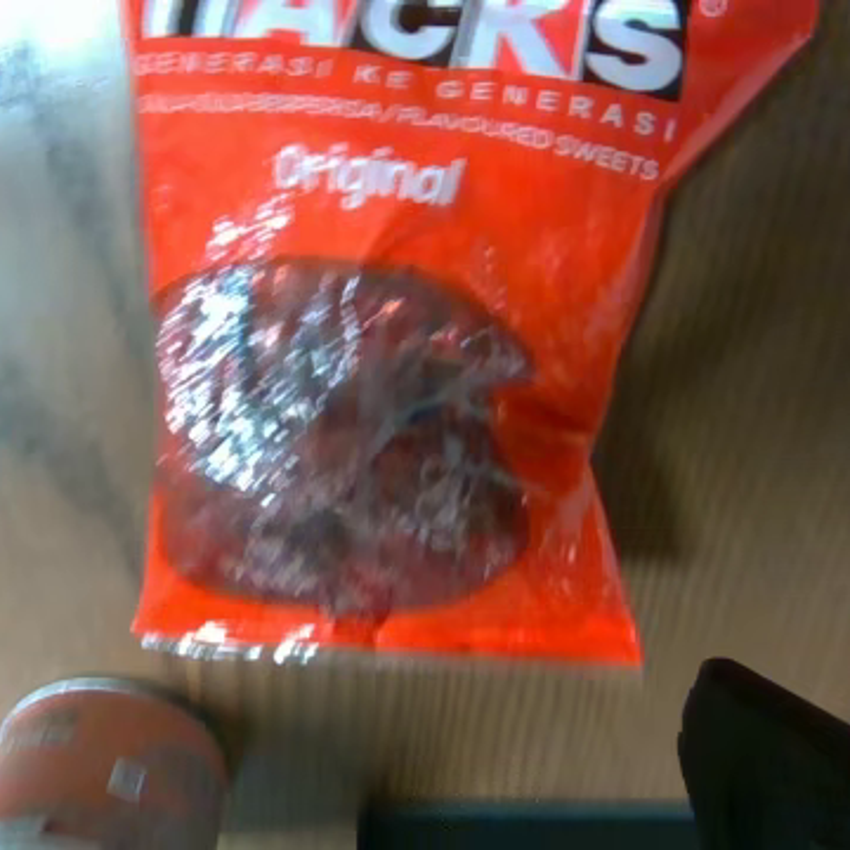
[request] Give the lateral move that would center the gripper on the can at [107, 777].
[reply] From here, 5.2 centimetres left.
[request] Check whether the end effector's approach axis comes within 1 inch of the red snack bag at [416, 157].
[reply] no
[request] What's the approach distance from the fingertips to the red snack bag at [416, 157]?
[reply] 5.0 centimetres ahead.
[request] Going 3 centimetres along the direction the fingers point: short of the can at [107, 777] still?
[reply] yes
